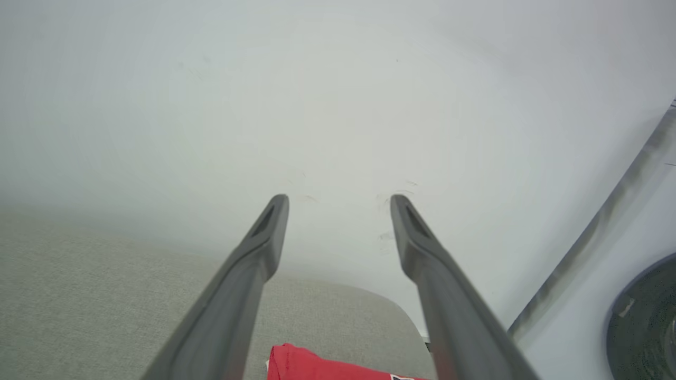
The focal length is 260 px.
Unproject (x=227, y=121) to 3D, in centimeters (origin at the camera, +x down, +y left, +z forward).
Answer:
(-12.6, 20.7, 49.2)

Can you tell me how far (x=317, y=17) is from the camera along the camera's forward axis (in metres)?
0.446

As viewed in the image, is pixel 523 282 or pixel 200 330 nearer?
pixel 200 330

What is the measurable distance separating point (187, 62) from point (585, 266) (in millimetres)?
1075

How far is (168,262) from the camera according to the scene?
376 millimetres

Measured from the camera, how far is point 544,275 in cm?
69.3

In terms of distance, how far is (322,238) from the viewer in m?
0.598

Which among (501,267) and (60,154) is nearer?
(60,154)

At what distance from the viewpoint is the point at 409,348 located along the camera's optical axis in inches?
14.52

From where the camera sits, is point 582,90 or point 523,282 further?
point 523,282

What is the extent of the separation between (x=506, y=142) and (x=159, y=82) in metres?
0.702

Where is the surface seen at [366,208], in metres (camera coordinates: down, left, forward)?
(0.049, -0.070, 0.580)

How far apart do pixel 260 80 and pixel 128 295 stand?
0.385 m

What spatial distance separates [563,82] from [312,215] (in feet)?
1.976

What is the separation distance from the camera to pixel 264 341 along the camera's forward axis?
0.302 m

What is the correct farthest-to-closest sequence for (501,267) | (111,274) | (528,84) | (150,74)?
1. (501,267)
2. (528,84)
3. (150,74)
4. (111,274)

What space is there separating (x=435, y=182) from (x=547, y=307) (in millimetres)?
553

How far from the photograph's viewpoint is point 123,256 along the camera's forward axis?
35.7cm

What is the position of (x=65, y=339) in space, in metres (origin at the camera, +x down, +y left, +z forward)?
(0.147, 0.260, 0.231)

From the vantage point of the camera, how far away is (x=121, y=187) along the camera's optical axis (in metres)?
0.519

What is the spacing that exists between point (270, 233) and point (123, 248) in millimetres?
420

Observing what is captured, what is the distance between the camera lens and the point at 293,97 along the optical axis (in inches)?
19.21

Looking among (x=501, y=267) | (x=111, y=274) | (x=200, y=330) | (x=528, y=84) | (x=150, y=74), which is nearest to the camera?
(x=200, y=330)
